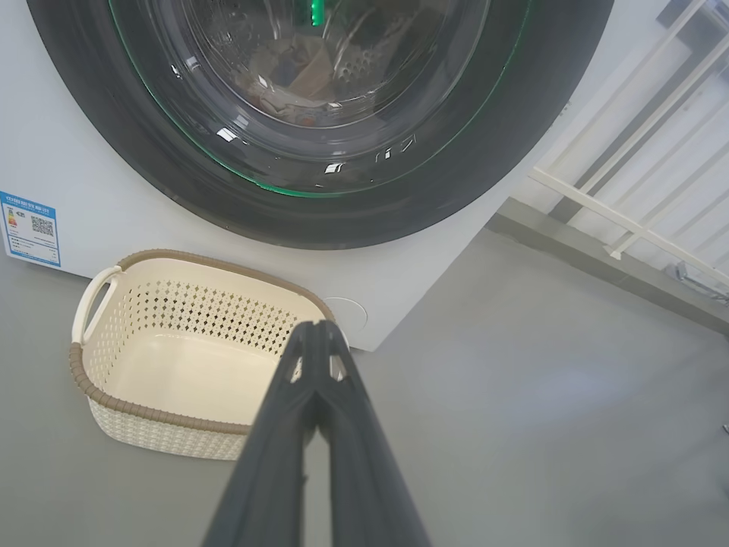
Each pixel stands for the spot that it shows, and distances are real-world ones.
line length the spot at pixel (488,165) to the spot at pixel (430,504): 45.6 cm
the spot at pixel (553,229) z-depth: 152.7 cm
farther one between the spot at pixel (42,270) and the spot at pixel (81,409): the spot at pixel (42,270)
